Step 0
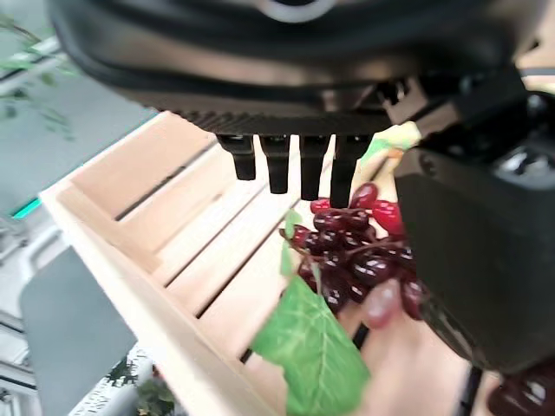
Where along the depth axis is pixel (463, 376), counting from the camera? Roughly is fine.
0.14 m.

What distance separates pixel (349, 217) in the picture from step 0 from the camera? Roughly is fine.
0.20 m.

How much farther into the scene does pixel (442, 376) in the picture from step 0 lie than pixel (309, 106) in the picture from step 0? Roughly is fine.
0.08 m.

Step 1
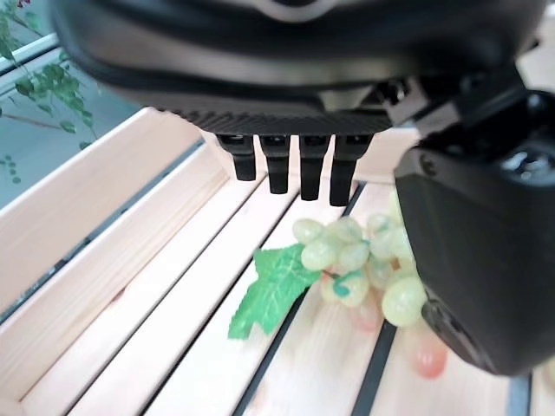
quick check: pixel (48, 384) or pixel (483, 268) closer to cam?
Pixel (483, 268).

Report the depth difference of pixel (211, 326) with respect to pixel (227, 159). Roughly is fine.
-0.15 m.

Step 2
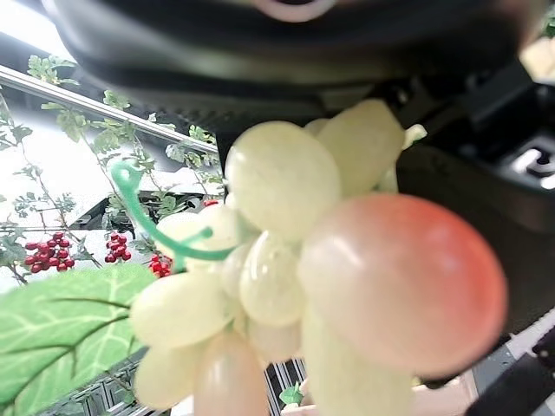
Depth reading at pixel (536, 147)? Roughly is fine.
0.06 m.

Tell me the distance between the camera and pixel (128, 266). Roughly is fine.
0.08 m.

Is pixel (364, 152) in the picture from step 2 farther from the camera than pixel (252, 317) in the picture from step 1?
No.

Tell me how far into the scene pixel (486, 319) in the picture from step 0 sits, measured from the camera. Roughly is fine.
0.07 m.

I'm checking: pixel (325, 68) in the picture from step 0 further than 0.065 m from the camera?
No.

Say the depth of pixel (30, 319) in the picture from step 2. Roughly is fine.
0.10 m.

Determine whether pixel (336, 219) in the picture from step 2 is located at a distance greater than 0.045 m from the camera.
Yes.

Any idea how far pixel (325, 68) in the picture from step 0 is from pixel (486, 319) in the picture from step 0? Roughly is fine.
0.08 m.

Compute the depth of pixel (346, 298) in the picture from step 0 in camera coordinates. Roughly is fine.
0.18 m.

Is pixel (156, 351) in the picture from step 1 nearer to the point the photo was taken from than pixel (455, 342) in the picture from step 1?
No.

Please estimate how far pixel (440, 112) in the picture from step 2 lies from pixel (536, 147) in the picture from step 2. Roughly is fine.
0.02 m.

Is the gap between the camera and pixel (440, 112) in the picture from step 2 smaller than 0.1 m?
Yes.

